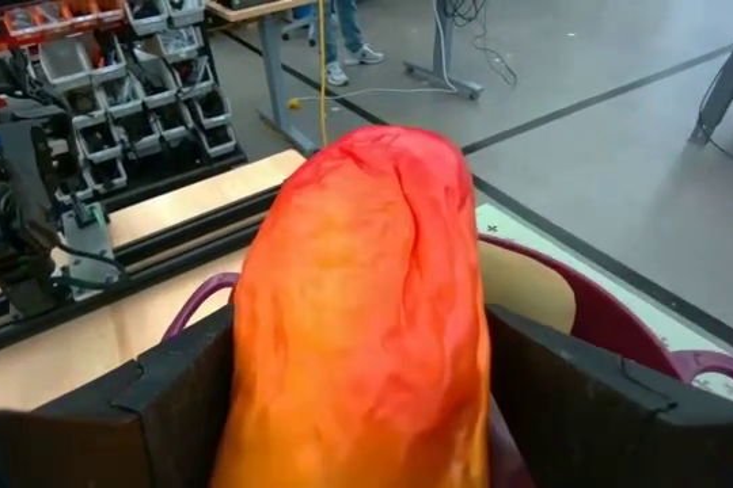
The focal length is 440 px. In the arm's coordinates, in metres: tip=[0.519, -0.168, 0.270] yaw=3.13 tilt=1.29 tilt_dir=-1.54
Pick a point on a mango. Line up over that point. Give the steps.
Mango: at (363, 326)
Going straight down, the gripper lands at: (358, 319)
Error right in the picture ≈ 0.000 m
Error up in the picture ≈ -0.020 m
Picture right, in the arm's axes = (cos(yaw), sin(yaw)) = (cos(3.13), sin(3.13)) = (-1.000, 0.012)
Picture up, in the arm's axes = (-sin(yaw), cos(yaw)) = (-0.012, -1.000)
Move = error right · picture right + error up · picture up = 0.000 · (-1.000, 0.012) + (-0.020) · (-0.012, -1.000) = (0.000, 0.020) m
Target = tip + move = (0.519, -0.168) + (0.000, 0.020) = (0.519, -0.148) m
Distance to move = √(0.000² + 0.020²) = 0.02000 m
Lined up to begin with (within 0.02 m)? 0.02000 ≥ 0.02, so no
